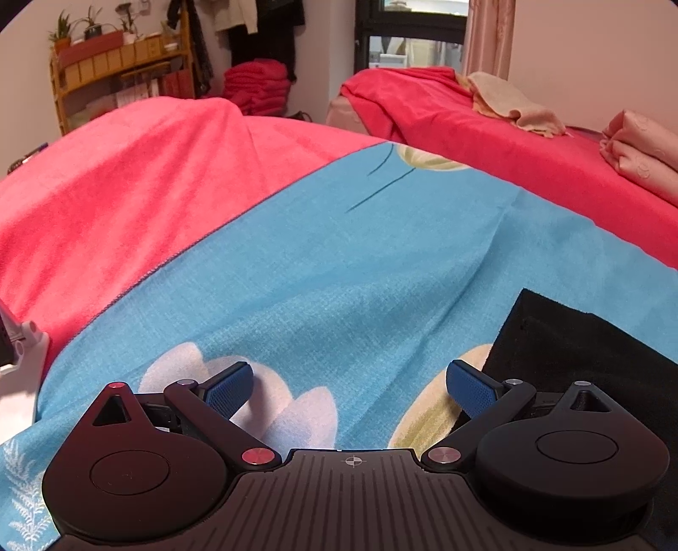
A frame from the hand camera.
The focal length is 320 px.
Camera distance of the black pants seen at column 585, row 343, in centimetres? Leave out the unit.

17.7

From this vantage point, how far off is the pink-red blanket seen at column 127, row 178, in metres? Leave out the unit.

0.289

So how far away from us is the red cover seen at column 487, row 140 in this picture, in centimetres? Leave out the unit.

68.3

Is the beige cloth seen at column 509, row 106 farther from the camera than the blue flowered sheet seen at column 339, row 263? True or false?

true

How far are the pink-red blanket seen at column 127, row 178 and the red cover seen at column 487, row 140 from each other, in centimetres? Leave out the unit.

76.6

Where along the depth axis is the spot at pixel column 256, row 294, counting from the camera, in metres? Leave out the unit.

0.207

